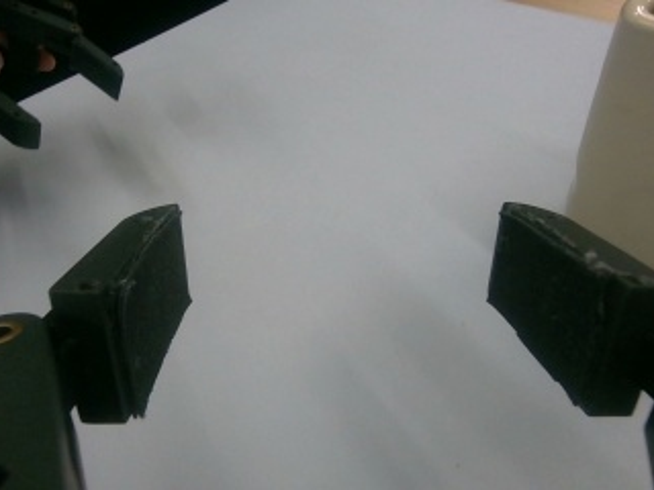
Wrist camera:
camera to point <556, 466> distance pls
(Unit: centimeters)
15.7 cm
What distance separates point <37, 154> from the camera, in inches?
15.1 in
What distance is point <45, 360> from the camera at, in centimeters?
6.0 cm
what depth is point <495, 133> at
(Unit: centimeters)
28.0 cm
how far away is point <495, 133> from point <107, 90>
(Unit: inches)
10.0 in
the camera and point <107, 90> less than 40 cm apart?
yes
